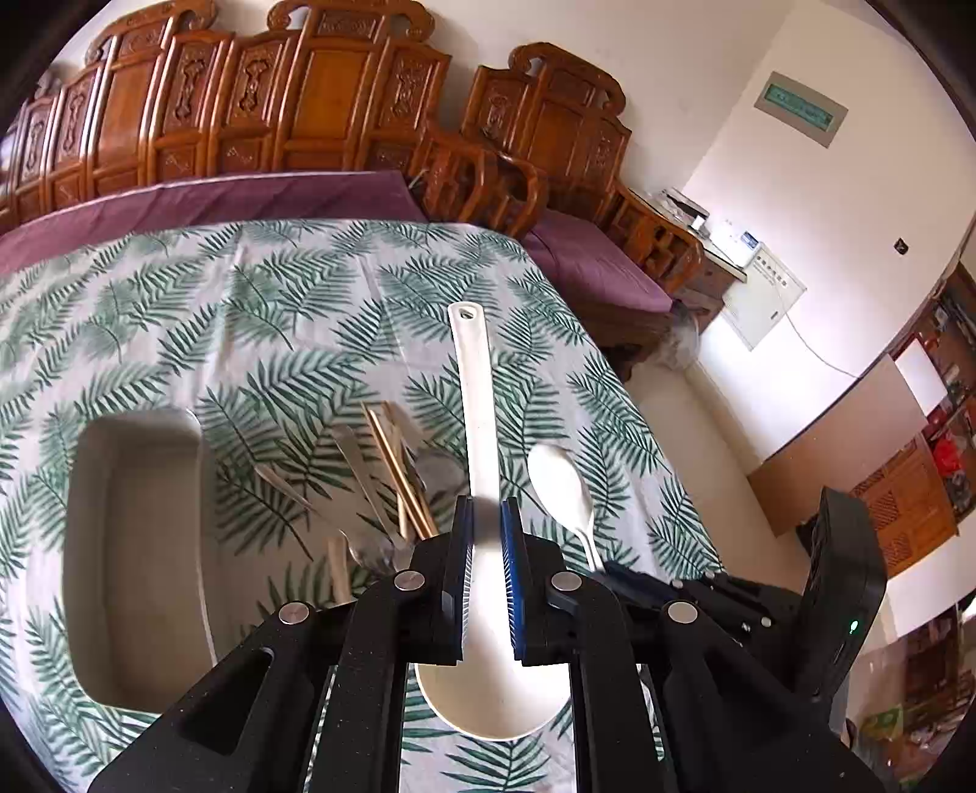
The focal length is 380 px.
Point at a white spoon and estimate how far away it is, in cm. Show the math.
Pixel: (560, 488)
Endpoints: (553, 517), (590, 496)
Size in pixels = sqrt((590 - 553)^2 + (517 - 496)^2) = 43 px
Real size: about 2.5 cm
Distance from the camera = focal length * real size / size in pixels = 380 * 2.5 / 43 = 22.1 cm
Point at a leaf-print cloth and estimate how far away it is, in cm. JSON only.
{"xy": [266, 329], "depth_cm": 33.8}
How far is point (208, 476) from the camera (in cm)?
21.0
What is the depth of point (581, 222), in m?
1.264
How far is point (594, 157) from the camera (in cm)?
117.9
